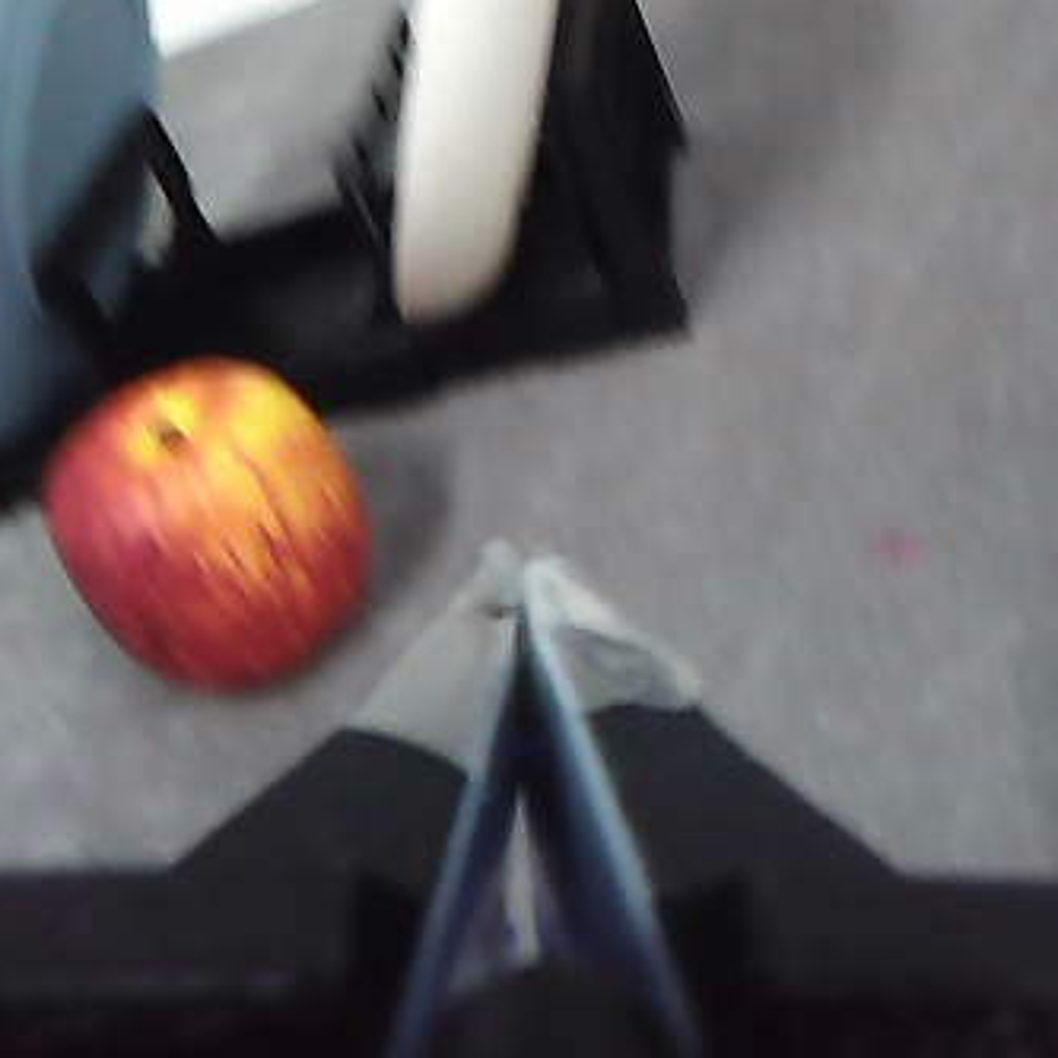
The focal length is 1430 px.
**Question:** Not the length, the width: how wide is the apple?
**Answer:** 7 centimetres

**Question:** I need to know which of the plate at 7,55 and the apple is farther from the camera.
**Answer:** the plate

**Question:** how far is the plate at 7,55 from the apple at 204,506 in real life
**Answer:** 14 centimetres

